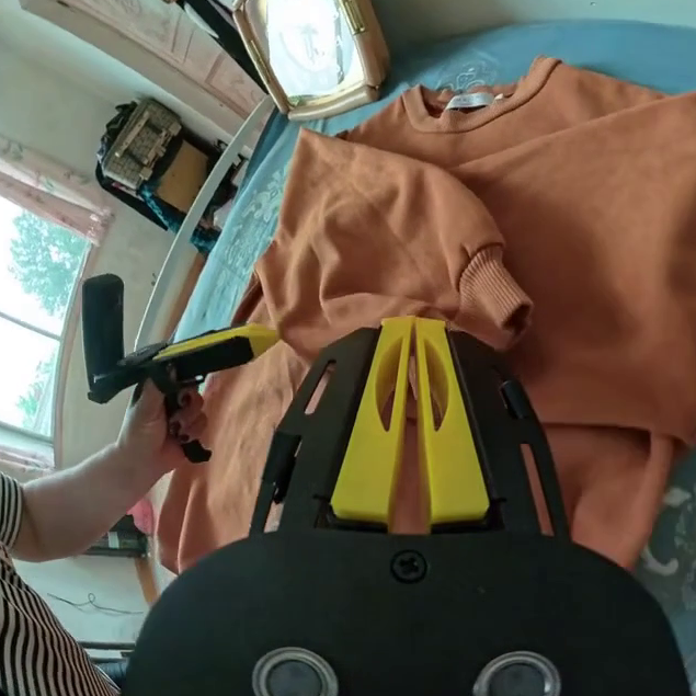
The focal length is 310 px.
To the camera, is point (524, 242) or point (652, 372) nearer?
point (652, 372)

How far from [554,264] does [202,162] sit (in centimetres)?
326.6

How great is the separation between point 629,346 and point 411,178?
336 millimetres

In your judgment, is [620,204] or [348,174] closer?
[620,204]

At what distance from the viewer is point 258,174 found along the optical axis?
99.4cm

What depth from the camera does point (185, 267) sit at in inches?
138.30

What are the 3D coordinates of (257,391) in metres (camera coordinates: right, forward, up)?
(-0.184, 0.615, -0.087)

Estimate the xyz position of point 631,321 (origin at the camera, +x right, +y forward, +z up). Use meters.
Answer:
(0.220, 0.174, 0.018)

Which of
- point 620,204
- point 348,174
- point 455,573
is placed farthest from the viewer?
point 348,174

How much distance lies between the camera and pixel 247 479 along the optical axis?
1.890ft

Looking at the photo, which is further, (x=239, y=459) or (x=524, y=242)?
(x=239, y=459)

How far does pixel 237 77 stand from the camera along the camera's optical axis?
140.2 centimetres

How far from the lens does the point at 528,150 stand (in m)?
0.271

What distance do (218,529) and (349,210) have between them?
0.691m

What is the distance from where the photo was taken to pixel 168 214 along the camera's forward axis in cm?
258.9

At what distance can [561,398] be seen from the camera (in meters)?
0.214

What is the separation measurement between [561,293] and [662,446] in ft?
0.528

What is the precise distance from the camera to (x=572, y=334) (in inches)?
8.72

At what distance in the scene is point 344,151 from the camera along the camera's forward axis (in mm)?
504

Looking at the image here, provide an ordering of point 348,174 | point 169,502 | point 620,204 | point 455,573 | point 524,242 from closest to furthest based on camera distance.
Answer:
point 455,573
point 620,204
point 524,242
point 348,174
point 169,502

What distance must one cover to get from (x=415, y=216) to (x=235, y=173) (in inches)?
110.38

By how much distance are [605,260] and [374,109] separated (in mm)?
660

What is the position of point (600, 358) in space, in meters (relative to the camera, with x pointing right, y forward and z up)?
(0.204, 0.197, -0.012)
